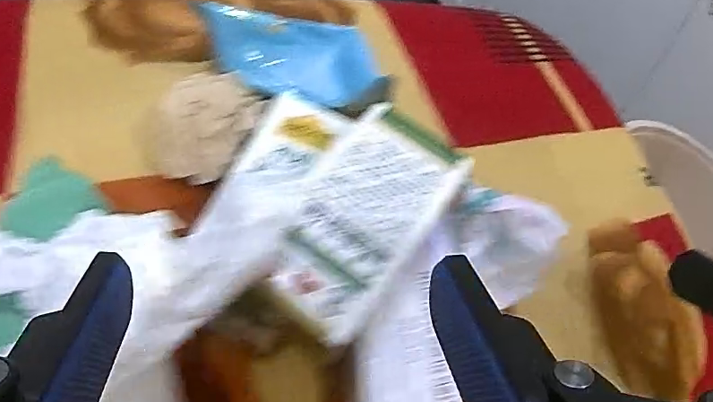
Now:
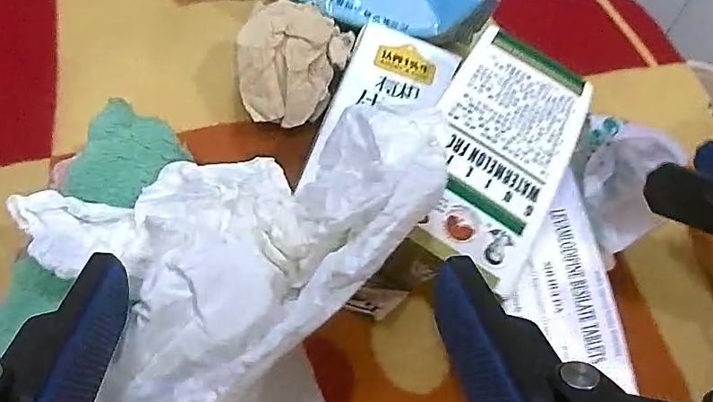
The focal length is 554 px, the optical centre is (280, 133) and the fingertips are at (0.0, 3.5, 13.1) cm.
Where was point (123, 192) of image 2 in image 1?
[44, 231]
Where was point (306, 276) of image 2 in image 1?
[164, 313]
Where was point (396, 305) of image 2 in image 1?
[270, 342]
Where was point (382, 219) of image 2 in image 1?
[222, 273]
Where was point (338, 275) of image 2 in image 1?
[184, 316]
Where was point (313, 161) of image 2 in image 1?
[204, 216]
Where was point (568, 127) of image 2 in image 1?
[433, 200]
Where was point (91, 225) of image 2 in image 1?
[17, 255]
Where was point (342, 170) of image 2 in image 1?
[212, 228]
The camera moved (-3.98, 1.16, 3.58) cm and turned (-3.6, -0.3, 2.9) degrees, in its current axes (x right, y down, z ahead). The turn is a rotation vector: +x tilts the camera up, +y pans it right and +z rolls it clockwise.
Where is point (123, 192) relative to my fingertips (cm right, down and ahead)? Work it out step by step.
In image 1: (44, 231)
Lens distortion: too large to triangulate
Estimated depth ≈ 16.6 cm
Right of the camera ≈ -4.9 cm
Down from the camera ≈ 1.8 cm
From the fingertips = (right, down, depth) - fingertips = (-4.9, 1.8, 16.6) - (0.0, 3.5, 13.1) = (-4.9, -1.7, 3.5) cm
Would closing now pinch that exact spot? no
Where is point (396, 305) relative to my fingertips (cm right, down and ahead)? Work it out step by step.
In image 1: (270, 342)
Lens distortion: small
With the camera's turn undone = (270, 342) rotated by (3.6, 0.3, -2.9) degrees = (283, 303)
Shift in x = 283 - 396 = -113 px
Pixels from centre = 283 - 280 = 3 px
Depth = (focal length * move right - pixels from centre * move ahead) / shift = (554 * (-3.98) - 3 * 3.58) / (-113) = (-2204.92 - 10.74) / (-113) = -2215.66 / (-113) = 19.6 cm
Right of the camera ≈ 4.3 cm
Down from the camera ≈ 6.4 cm
From the fingertips = (right, down, depth) - fingertips = (4.3, 6.4, 19.6) - (0.0, 3.5, 13.1) = (4.3, 2.9, 6.5) cm
Would closing now pinch that exact spot? no
